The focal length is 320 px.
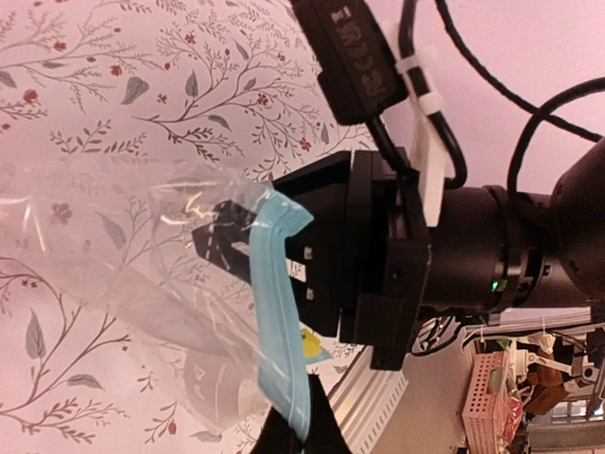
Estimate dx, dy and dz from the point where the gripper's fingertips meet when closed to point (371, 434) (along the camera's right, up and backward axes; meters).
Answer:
(0.096, -0.230, -0.265)

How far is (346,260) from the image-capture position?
0.117m

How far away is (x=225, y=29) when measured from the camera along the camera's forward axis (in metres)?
0.322

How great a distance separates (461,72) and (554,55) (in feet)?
0.598

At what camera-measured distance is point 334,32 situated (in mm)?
88

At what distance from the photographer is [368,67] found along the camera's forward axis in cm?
9.2

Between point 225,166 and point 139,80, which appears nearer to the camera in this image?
point 139,80

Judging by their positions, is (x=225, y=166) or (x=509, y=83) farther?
(x=509, y=83)

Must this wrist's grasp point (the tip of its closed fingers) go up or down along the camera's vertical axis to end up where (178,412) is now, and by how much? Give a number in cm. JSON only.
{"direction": "down", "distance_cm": 9.2}

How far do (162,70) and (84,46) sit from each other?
0.077 m

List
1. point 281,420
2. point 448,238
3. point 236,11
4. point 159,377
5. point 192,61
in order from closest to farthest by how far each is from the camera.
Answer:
point 281,420
point 448,238
point 159,377
point 192,61
point 236,11

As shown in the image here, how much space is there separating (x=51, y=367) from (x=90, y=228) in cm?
9.9

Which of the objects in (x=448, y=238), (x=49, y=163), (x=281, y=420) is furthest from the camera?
(x=49, y=163)

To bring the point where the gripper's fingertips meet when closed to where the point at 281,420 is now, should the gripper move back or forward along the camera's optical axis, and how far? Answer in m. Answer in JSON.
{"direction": "back", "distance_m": 0.027}

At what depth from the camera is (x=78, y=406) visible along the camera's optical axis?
15.5 centimetres

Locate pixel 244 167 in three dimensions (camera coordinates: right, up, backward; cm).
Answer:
(-5.3, 5.3, -30.4)

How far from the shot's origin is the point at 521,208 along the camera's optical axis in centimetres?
11.6

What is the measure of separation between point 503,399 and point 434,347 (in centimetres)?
27.4

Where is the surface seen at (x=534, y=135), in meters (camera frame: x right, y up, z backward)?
(0.431, 0.160, -0.469)

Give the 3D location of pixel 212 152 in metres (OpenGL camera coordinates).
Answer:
(-0.079, 0.063, -0.280)

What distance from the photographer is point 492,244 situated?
0.370ft

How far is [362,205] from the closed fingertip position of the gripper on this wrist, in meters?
0.065

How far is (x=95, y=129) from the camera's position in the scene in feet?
0.666

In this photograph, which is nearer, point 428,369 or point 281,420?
point 281,420

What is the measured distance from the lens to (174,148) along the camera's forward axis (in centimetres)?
25.3

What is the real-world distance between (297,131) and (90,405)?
34.3cm

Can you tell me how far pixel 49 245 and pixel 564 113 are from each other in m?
0.701
